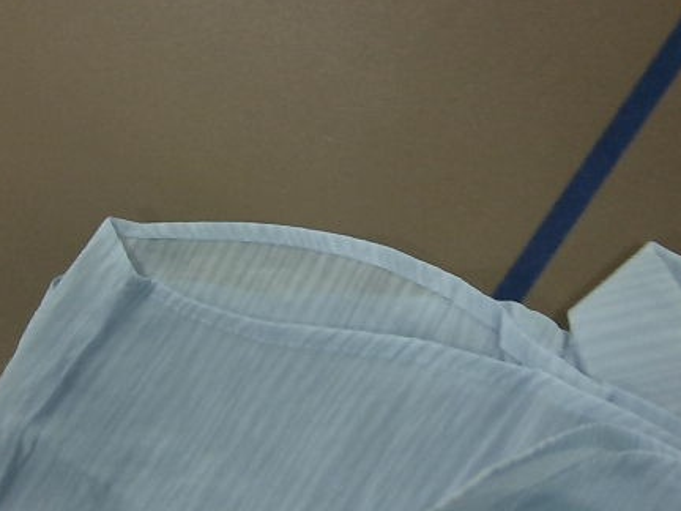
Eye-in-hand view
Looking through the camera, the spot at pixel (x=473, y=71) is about 27.1 cm away.
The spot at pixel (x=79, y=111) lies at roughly 30.8 cm from the camera.
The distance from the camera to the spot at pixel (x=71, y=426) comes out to 29.6 cm.
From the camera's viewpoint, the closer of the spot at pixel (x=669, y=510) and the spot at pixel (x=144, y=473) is the spot at pixel (x=669, y=510).
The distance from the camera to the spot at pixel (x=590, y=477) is 24.9 cm.
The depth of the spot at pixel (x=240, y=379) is 28.2 cm.
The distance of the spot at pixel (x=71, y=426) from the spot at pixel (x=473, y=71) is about 21.2 cm.
